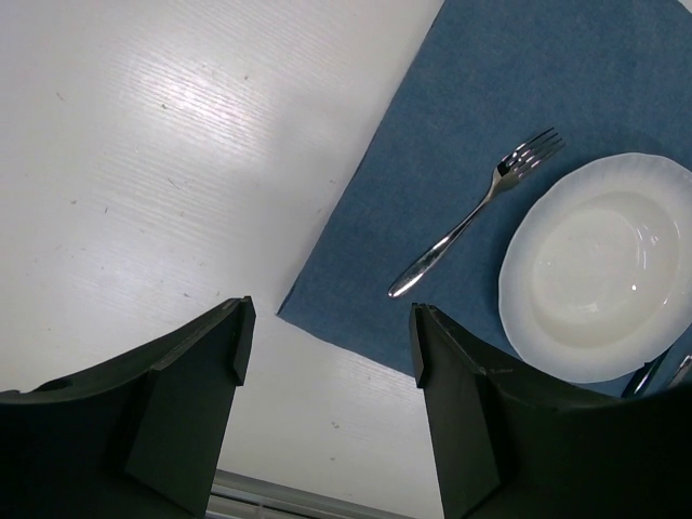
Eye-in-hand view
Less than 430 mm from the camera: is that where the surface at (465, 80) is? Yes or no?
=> Yes.
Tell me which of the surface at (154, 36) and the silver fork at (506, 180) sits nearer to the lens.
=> The surface at (154, 36).
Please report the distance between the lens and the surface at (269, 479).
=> About 423 mm.
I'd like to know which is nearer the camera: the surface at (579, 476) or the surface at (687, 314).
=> The surface at (579, 476).
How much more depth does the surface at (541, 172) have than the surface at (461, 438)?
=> About 270 mm.
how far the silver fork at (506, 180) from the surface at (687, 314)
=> About 219 mm.
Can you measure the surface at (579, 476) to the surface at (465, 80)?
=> About 332 mm.
